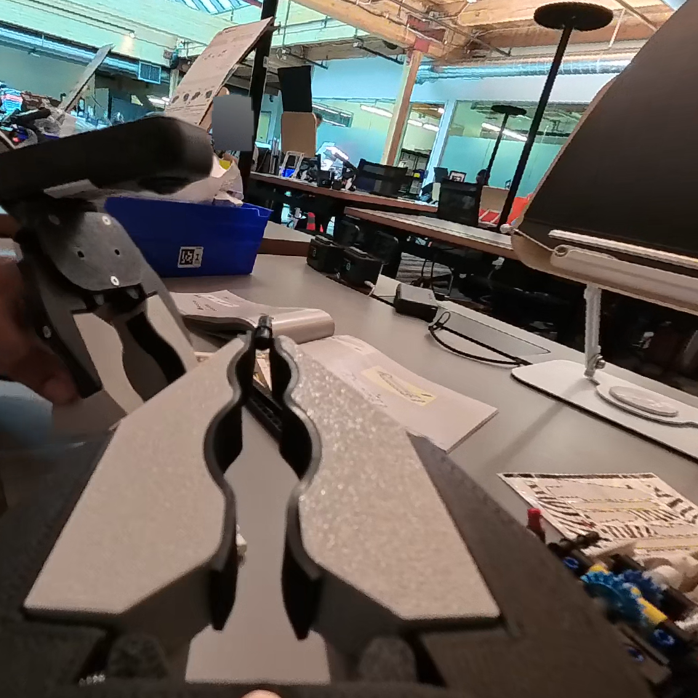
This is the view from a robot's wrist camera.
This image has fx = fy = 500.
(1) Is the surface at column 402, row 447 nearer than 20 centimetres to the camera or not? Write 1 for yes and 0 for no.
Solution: 1
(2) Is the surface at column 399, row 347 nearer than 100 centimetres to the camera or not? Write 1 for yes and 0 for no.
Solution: 1
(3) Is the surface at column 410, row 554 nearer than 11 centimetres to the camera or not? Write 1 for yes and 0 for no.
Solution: 1
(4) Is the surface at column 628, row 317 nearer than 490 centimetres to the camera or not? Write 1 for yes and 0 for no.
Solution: 1
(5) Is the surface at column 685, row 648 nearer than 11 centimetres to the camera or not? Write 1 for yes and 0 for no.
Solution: 0
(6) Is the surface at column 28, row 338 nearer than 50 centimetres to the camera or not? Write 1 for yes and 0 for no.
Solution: 1
